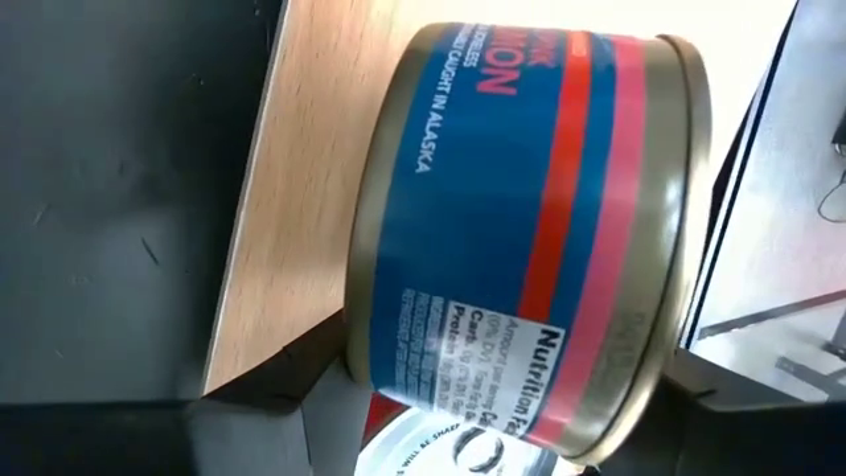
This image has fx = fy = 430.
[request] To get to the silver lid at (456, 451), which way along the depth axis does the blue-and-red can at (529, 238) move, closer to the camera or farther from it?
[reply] Farther
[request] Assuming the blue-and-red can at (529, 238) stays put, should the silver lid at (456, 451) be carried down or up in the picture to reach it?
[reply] Up
